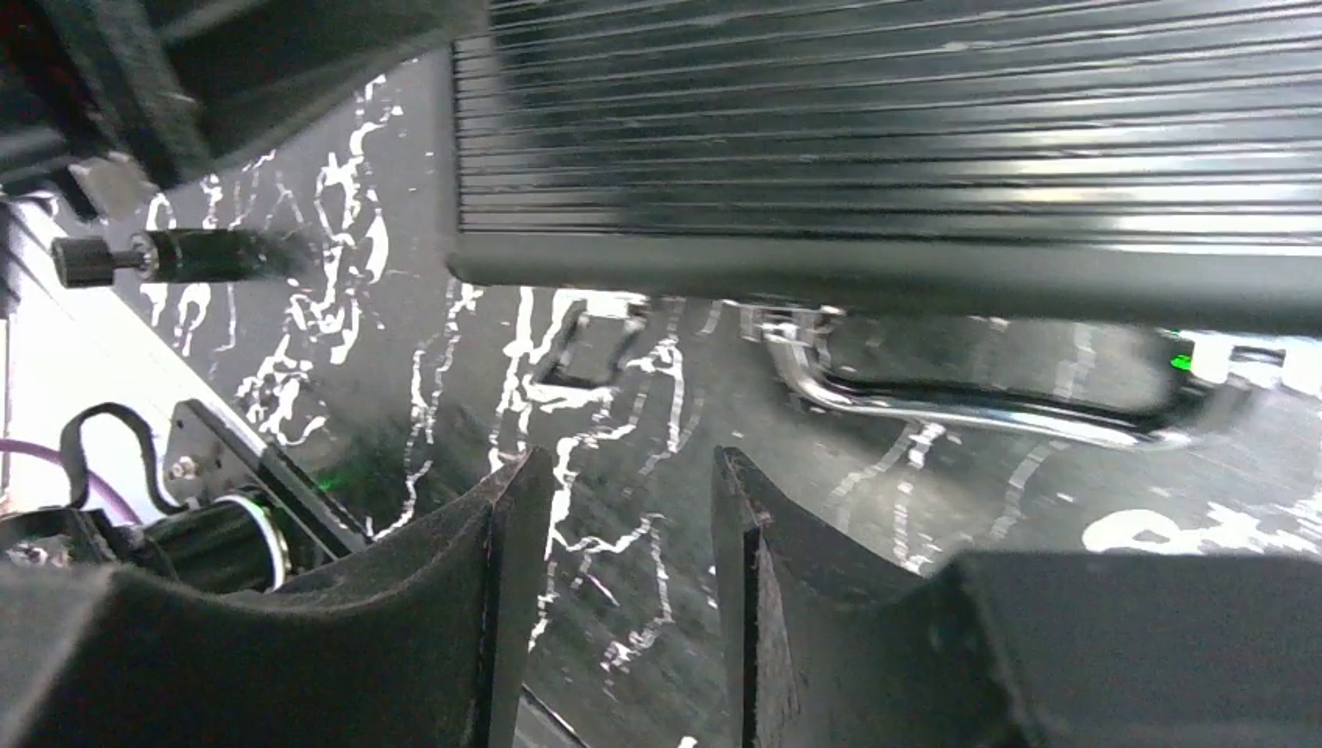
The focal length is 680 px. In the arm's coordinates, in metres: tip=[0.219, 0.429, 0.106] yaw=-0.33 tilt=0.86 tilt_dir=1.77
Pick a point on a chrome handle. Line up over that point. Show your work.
Chrome handle: pixel (1237, 365)
Going straight down, the gripper lands at: (767, 397)
Gap right in the image ~ 0.115 m
Gap up in the image ~ 0.022 m
Image right, in the arm's axes = (cos(yaw), sin(yaw)) = (cos(-0.33), sin(-0.33)) = (0.946, -0.324)
Image up, in the arm's axes = (-sin(yaw), cos(yaw)) = (0.324, 0.946)
Move = gap right * image right + gap up * image up = 0.115 * (0.946, -0.324) + 0.022 * (0.324, 0.946) = (0.116, -0.016) m
Goal = tip + move = (0.219, 0.429) + (0.116, -0.016) = (0.335, 0.413) m
Distance to move = sqrt(0.116**2 + (-0.016)**2) = 0.117 m
Lined up before moving (within 0.02 m)? 0.117 >= 0.02, so no
